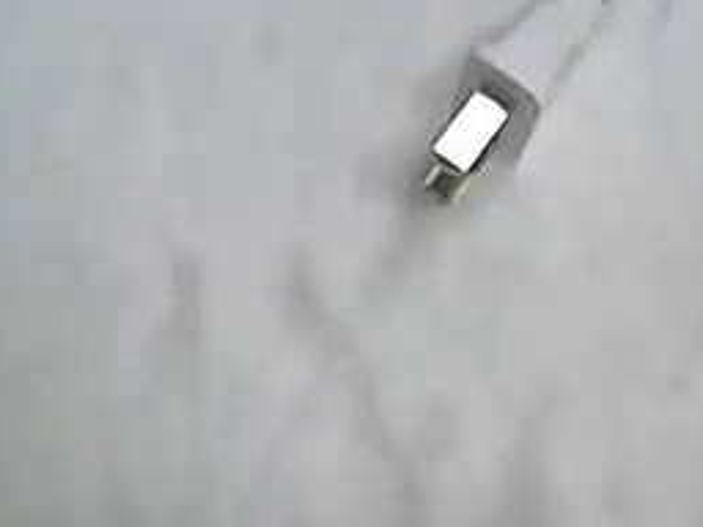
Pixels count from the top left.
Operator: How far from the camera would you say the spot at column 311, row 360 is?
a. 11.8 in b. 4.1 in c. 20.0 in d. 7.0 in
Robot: d
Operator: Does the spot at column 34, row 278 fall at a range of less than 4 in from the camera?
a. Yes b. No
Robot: b
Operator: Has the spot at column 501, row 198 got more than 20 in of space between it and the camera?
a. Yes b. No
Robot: b
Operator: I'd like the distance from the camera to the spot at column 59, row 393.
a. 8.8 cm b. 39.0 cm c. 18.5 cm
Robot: c
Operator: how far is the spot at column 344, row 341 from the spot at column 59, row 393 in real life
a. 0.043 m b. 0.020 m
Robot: a
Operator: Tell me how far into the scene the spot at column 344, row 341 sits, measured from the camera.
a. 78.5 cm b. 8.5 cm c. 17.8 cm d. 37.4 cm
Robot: c
